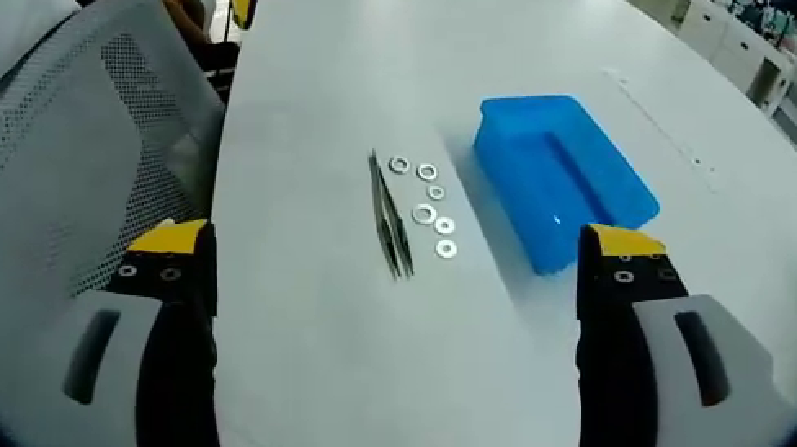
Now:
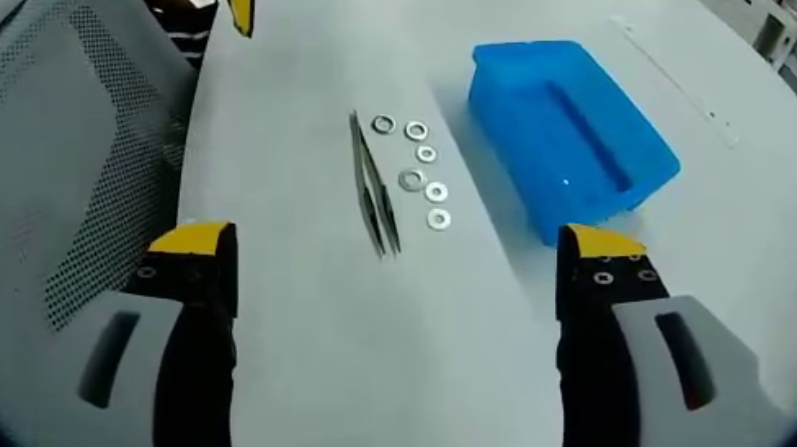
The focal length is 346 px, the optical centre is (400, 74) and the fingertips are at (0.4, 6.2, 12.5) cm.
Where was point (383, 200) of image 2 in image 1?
[399, 231]
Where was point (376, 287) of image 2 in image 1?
[386, 309]
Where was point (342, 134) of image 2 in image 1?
[362, 172]
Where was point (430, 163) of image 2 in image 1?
[439, 201]
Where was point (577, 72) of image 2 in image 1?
[572, 125]
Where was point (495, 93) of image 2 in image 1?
[499, 142]
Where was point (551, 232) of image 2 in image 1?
[545, 264]
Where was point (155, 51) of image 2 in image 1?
[186, 81]
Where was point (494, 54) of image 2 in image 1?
[499, 107]
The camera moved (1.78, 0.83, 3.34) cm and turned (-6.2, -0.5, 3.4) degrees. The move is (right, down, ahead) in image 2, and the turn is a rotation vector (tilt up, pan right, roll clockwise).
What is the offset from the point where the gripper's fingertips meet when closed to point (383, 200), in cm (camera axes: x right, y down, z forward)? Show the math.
Match in image 1: (399, 231)
Lens distortion: small
With the camera's turn undone = (399, 231) rotated by (6.2, 0.5, -3.4) degrees = (410, 188)
Disparity in x = 410 - 383 = 27 px
Pixels from centre = 410 - 400 = 10 px
Depth = (focal length * move right - pixels from centre * move ahead) / disparity = (346 * 1.78 - 10 * 3.34) / 27 = (615.88 - 33.4) / 27 = 582.48 / 27 = 21.6 cm
Right of the camera: about -1.1 cm
Down from the camera: about 8.3 cm
Offset = (right, down, depth) - fingertips = (-1.1, 8.3, 21.6) - (0.4, 6.2, 12.5) = (-1.5, 2.1, 9.1) cm
Between the fingers? no
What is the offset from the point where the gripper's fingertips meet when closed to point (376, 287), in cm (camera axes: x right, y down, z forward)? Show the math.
Match in image 1: (386, 309)
Lens distortion: too large to triangulate
Estimated depth: about 17.2 cm
Right of the camera: about -1.4 cm
Down from the camera: about 12.4 cm
Offset = (right, down, depth) - fingertips = (-1.4, 12.4, 17.2) - (0.4, 6.2, 12.5) = (-1.8, 6.2, 4.7) cm
Between the fingers? no
